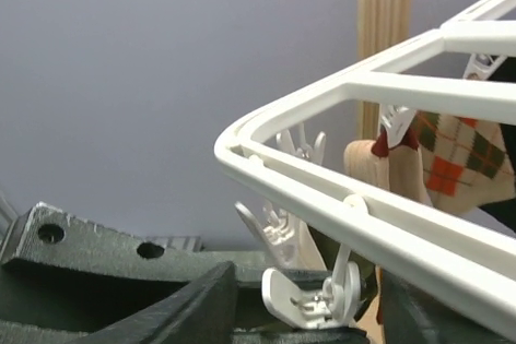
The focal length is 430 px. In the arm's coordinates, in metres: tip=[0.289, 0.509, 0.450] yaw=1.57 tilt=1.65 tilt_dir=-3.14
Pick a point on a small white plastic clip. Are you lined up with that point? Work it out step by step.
Small white plastic clip: pixel (330, 307)
Where the gripper would land if it went straight down: (308, 296)
Offset right in the picture ≈ 0.008 m
Offset up in the picture ≈ -0.004 m
Picture right, in the arm's axes = (cos(yaw), sin(yaw)) = (cos(1.57), sin(1.57)) = (0.001, 1.000)
Picture up, in the arm's axes = (-sin(yaw), cos(yaw)) = (-1.000, 0.001)
Move = offset right × picture right + offset up × picture up = 0.008 × (0.001, 1.000) + (-0.004) × (-1.000, 0.001) = (0.004, 0.008) m
Target = tip + move = (0.289, 0.509) + (0.004, 0.008) = (0.293, 0.517) m
Distance to move = √(0.004² + 0.008²) = 0.009 m
Lined up (within 0.02 m)? 0.009 < 0.02, so yes
